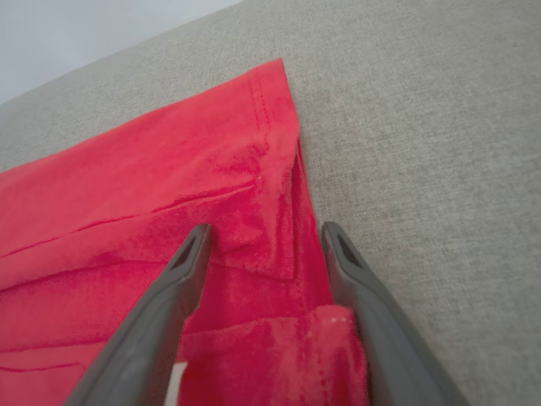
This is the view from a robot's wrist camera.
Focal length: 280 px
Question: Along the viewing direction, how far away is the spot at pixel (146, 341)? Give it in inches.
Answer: 2.4 in

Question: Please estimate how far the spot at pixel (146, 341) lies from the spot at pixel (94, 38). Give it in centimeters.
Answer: 55.7 cm

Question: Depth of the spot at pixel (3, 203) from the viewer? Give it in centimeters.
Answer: 17.0 cm

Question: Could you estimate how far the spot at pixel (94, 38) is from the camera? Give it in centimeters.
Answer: 45.9 cm

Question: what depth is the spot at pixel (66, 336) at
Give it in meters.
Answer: 0.112 m

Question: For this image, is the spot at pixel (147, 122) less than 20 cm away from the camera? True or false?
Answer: true

